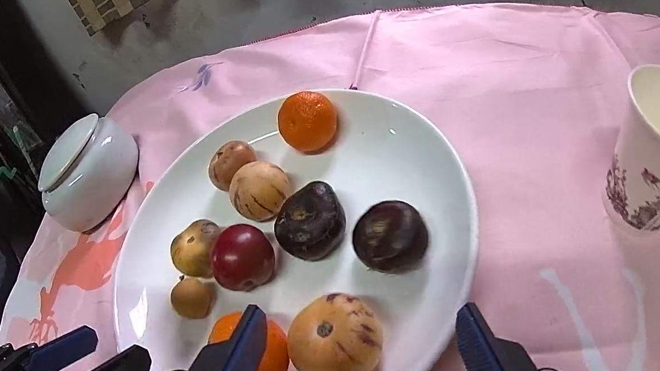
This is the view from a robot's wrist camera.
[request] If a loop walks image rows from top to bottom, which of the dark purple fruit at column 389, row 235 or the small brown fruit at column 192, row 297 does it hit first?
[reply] the dark purple fruit
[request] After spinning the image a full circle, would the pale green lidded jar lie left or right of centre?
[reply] left
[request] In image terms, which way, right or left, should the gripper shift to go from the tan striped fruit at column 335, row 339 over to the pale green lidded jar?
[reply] left
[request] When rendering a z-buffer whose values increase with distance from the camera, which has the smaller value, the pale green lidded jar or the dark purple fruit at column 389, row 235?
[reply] the dark purple fruit
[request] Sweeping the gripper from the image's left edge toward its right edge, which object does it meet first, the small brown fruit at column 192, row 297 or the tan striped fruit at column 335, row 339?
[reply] the small brown fruit
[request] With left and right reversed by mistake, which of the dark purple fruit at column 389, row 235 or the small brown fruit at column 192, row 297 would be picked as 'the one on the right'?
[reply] the small brown fruit
